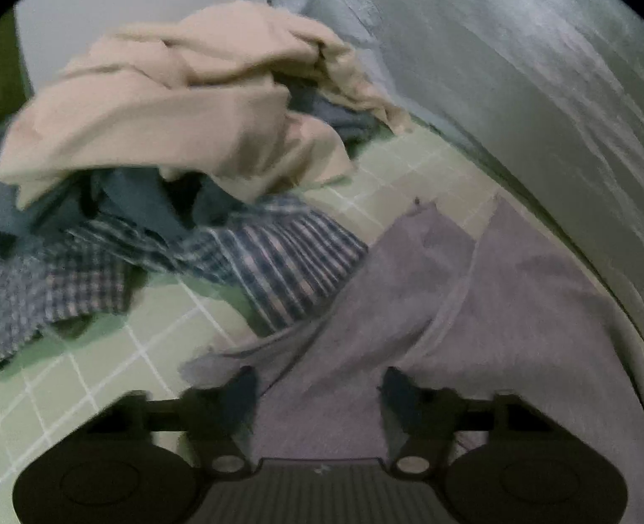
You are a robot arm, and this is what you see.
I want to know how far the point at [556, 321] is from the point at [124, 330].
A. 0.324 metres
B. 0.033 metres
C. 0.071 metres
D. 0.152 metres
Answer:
A
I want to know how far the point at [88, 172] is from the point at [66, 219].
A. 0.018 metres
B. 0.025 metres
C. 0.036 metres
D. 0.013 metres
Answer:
C
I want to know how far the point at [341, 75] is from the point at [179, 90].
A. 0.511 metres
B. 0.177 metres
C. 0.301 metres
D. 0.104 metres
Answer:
B
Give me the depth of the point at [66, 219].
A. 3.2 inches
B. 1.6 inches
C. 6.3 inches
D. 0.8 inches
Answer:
C
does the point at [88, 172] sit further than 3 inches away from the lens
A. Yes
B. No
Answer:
A
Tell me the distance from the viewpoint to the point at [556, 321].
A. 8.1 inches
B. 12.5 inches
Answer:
A
